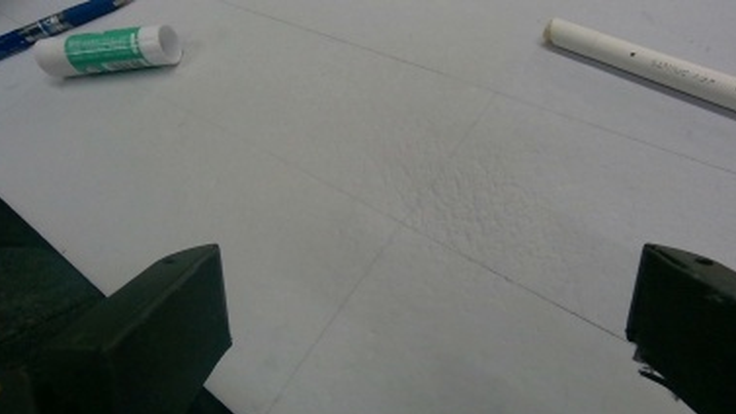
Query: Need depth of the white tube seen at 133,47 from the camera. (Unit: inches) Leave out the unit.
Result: 10.9
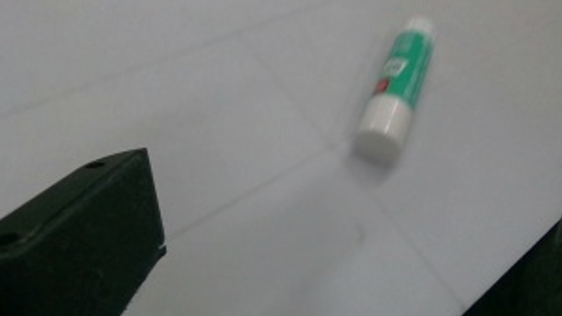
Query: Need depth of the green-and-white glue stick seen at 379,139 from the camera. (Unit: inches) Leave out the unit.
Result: 8.1
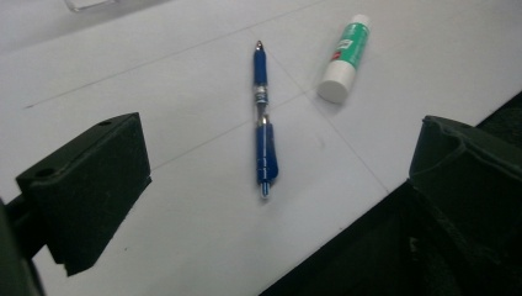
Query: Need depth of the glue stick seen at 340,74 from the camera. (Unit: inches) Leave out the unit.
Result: 8.6
